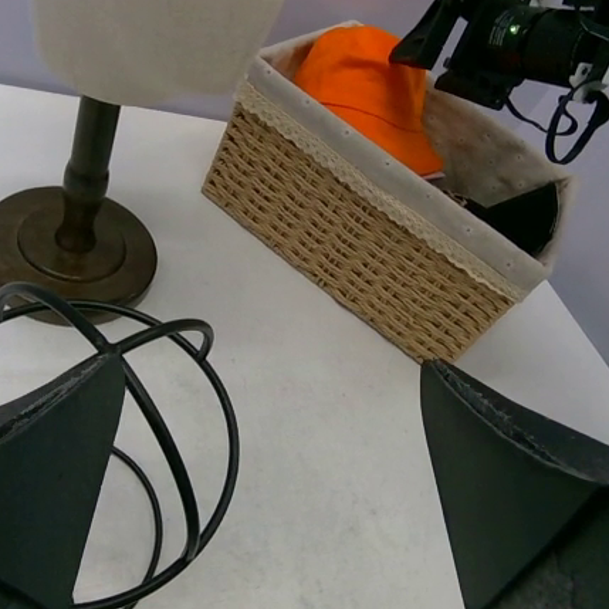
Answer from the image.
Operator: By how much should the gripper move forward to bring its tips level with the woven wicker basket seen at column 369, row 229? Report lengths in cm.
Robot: Approx. 33.5 centimeters.
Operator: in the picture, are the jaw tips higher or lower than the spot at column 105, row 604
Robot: The jaw tips are higher in the picture.
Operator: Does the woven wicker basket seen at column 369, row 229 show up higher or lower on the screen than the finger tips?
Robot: The woven wicker basket seen at column 369, row 229 is higher in the photo.
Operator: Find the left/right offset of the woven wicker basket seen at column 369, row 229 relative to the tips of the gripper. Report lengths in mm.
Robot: Around 78 millimeters to the right.
